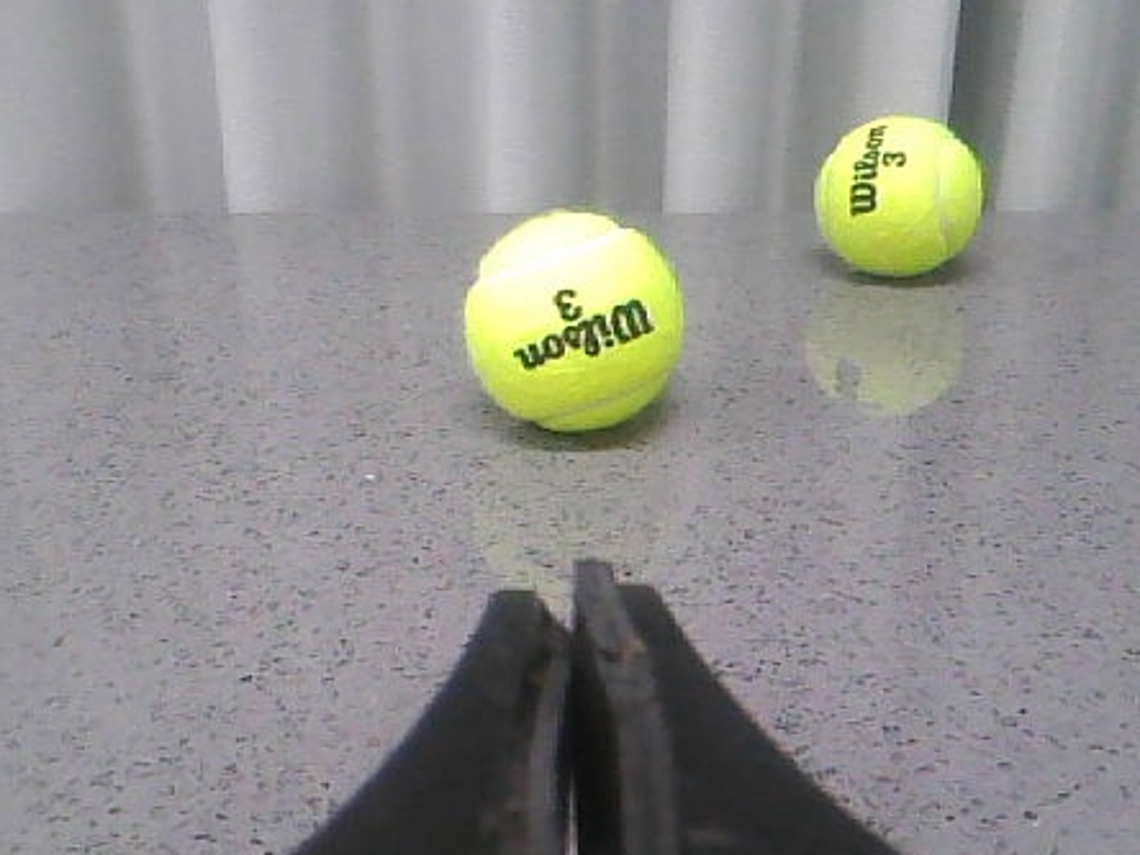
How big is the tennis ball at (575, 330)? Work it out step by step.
Physical size ≈ 6.6 cm
Edges: (575, 211), (575, 430)
Size in the image = 430 − 211 = 219 px
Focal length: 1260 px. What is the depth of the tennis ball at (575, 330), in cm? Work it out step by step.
Depth = focal length × physical size / size in the image = 1260 × 6.6 / 219 = 38.0 cm
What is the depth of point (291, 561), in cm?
32.4
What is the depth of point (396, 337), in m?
0.48
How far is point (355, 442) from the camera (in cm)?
39.2
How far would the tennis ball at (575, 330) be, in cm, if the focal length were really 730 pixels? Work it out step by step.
Depth = focal length × physical size / size in the image = 730 × 6.6 / 219 = 22.0 cm
